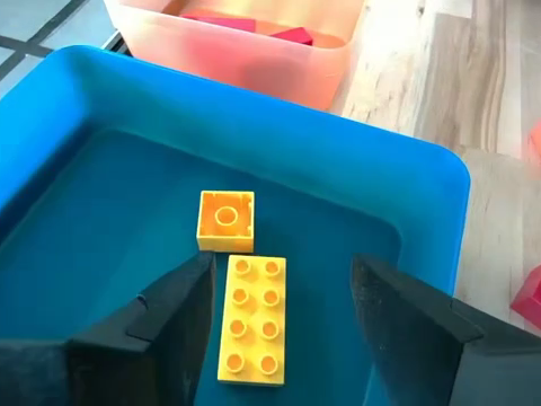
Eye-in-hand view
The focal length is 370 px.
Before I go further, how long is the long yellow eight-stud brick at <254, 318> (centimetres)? 6.3 cm
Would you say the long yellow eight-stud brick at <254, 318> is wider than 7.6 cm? No
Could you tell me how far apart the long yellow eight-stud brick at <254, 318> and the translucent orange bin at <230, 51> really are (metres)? 0.177 m
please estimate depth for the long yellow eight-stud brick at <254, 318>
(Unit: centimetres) 18.4 cm
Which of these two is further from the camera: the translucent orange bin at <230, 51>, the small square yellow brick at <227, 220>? The translucent orange bin
